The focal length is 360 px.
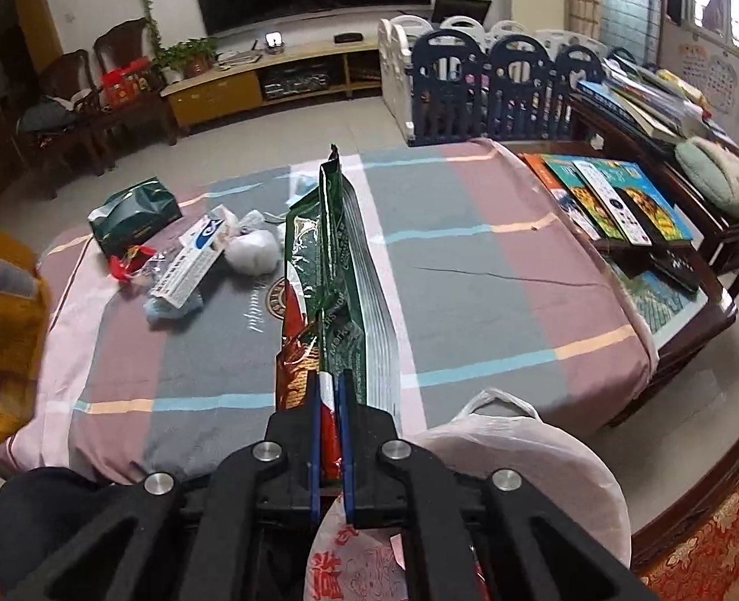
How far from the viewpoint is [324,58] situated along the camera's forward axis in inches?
76.34

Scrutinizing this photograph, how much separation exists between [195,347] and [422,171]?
0.46 metres

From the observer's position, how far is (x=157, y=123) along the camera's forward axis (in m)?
2.22

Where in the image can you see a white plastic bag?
[528, 471]

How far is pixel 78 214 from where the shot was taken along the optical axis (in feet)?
5.37

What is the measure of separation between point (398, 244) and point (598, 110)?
0.64m

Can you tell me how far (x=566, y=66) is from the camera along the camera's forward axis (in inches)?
51.51

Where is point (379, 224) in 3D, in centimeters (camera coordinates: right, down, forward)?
(1.5, -10.7, 49.8)

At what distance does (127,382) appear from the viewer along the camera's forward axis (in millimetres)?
345

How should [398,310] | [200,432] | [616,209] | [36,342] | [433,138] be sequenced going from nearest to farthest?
[36,342]
[200,432]
[398,310]
[616,209]
[433,138]

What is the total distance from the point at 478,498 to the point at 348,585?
0.915 ft

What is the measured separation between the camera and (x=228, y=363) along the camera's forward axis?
1.192ft

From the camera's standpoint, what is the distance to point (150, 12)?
1578 millimetres

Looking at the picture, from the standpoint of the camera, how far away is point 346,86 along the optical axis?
2093mm

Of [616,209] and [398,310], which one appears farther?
[616,209]

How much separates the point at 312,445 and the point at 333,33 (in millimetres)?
2856

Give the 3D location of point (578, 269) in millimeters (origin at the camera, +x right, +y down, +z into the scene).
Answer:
(280, -38, 416)

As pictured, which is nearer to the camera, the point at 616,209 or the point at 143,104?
the point at 616,209
